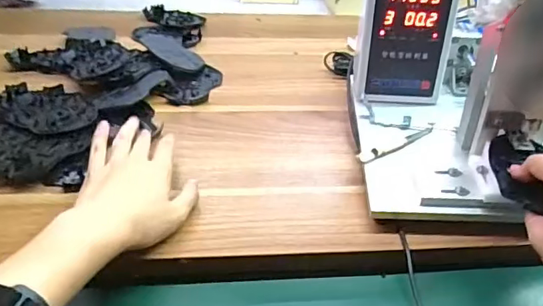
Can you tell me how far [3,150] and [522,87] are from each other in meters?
0.558

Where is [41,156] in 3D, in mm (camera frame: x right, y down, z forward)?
(-246, 3, 564)

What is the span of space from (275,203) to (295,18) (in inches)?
20.27

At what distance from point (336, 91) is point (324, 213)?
26.0cm

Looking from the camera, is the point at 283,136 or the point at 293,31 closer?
the point at 283,136

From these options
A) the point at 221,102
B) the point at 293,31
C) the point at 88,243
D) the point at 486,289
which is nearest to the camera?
the point at 88,243

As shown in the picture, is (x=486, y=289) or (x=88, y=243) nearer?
(x=88, y=243)

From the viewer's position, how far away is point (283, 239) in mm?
487

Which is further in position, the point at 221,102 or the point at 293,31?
the point at 293,31

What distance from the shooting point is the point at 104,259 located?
40.1 cm

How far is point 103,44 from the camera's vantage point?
0.764m

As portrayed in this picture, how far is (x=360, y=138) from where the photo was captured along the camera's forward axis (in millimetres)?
578

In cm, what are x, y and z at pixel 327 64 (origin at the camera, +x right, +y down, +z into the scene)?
(8.4, -13.4, 75.4)

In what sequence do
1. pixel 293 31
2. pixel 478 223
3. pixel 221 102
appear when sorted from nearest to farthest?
pixel 478 223 < pixel 221 102 < pixel 293 31

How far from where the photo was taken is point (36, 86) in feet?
2.263

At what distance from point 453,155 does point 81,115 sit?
0.441 metres

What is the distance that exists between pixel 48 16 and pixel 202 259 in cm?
70.3

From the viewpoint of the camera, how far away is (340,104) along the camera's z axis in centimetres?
69.0

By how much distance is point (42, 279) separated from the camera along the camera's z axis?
0.344 m

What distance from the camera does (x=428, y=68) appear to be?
24.02 inches

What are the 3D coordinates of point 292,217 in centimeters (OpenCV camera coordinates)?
(2.1, 6.4, 50.7)

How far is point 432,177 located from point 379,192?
61 millimetres

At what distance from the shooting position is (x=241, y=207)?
1.694ft
